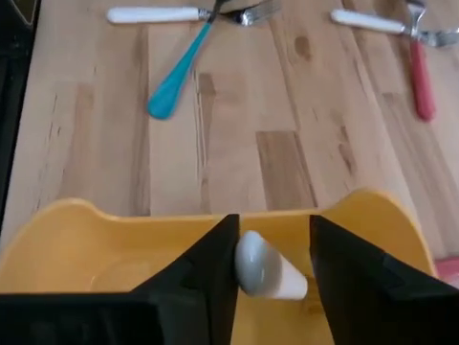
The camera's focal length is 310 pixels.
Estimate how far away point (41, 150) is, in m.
0.231
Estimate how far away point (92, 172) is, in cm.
23.1
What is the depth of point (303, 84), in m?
0.304
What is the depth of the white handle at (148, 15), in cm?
29.3
